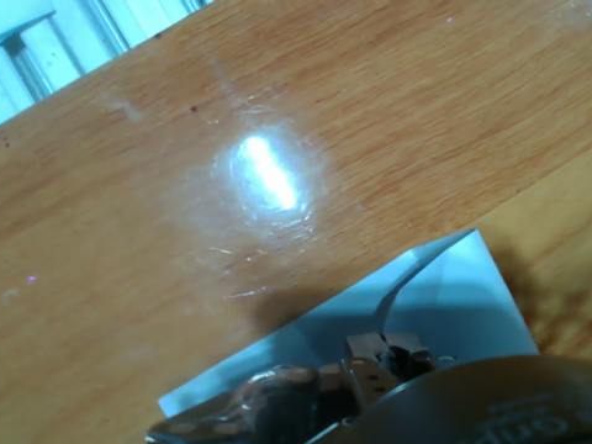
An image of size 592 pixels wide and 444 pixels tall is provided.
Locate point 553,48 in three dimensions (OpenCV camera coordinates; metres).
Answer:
(0.133, -0.090, 0.294)

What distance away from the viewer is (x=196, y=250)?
280 millimetres

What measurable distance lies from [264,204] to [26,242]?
0.120 meters

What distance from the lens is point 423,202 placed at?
28.7 cm

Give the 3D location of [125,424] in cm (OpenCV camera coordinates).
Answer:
(-8.4, 10.0, 27.5)

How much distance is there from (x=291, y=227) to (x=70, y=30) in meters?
0.150

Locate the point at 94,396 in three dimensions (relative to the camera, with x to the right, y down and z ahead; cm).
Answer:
(-10.0, 8.6, 27.5)

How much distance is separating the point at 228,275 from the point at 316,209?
0.056 m

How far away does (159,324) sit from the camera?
278 millimetres

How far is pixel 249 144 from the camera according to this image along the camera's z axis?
28.4cm

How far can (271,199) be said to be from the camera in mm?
284

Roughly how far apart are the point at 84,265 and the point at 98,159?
5.4 cm

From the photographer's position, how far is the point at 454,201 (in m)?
0.288

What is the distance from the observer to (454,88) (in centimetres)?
29.1

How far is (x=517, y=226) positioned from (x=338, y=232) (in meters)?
0.092

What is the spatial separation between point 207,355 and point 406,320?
3.99 inches

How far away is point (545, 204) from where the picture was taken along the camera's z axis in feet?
0.953

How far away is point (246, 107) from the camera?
0.285 m
